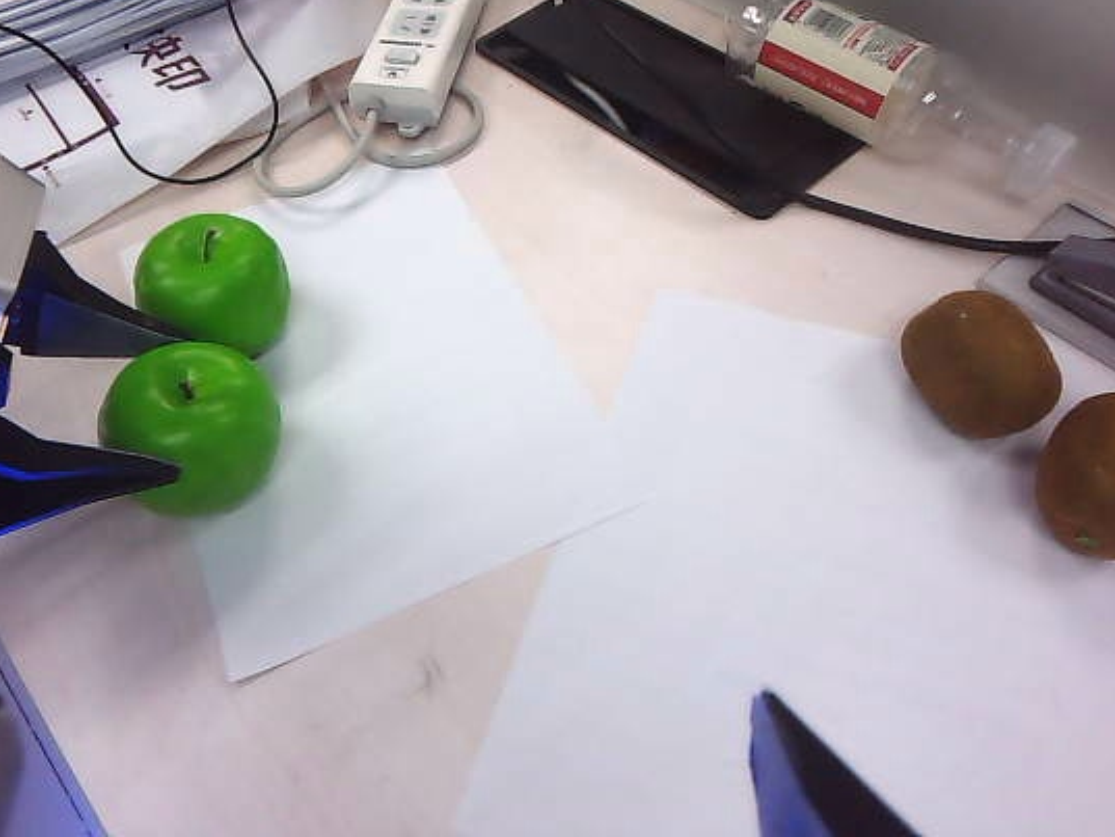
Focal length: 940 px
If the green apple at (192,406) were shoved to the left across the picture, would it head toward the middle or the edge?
The edge.
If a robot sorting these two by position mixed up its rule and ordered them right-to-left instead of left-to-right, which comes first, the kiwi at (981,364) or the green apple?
The kiwi.
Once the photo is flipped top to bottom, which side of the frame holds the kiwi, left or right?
Right.
